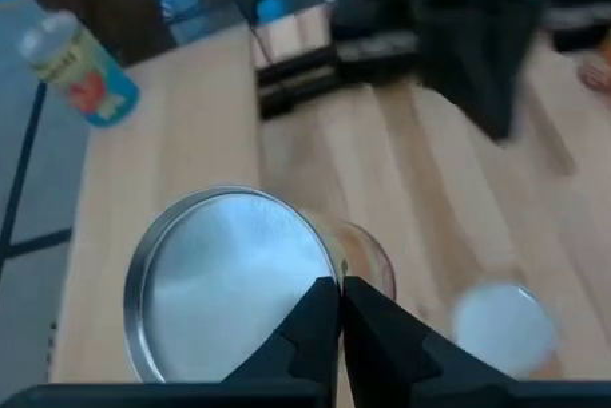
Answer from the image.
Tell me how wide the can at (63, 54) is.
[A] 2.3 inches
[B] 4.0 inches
A
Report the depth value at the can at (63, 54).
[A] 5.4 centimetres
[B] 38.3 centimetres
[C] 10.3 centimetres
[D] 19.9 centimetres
B
